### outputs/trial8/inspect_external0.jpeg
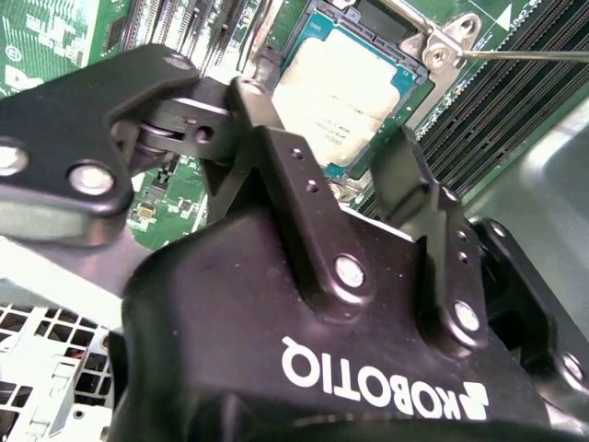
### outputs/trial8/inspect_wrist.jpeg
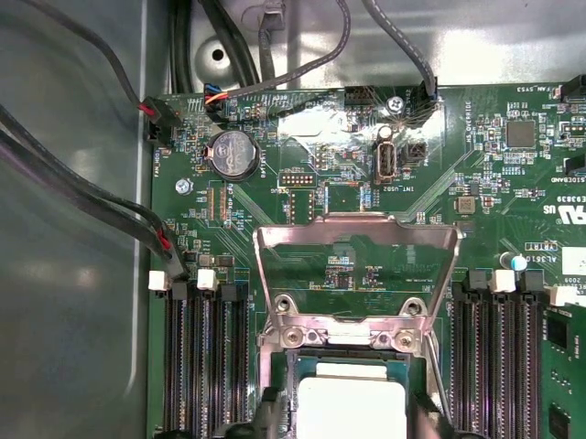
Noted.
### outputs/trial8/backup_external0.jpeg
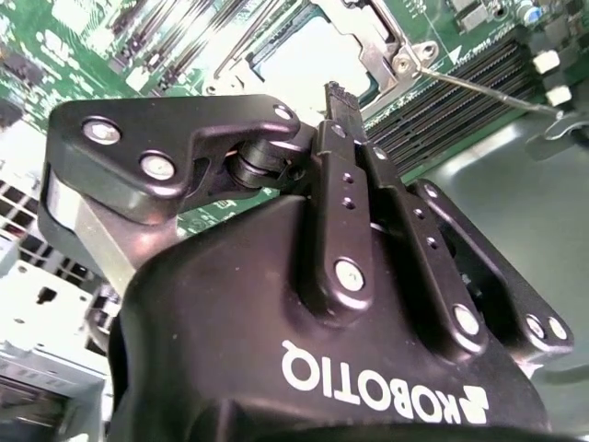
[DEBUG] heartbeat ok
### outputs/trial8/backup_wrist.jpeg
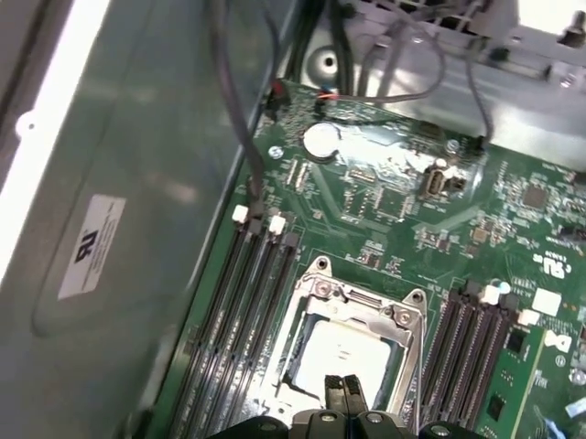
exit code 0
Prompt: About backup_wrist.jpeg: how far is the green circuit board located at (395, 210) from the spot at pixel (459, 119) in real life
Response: Close to 7.4 centimeters.

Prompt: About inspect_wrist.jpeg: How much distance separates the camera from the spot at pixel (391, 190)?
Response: About 15.0 centimeters from the camera.

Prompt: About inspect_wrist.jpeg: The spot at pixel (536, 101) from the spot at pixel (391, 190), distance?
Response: That's roughly 6.9 centimeters.

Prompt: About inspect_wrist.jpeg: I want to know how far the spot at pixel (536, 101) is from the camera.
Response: Its depth is about 14.6 centimeters.

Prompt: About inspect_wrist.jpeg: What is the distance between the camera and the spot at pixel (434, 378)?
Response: Somewhere near 14.8 centimeters.

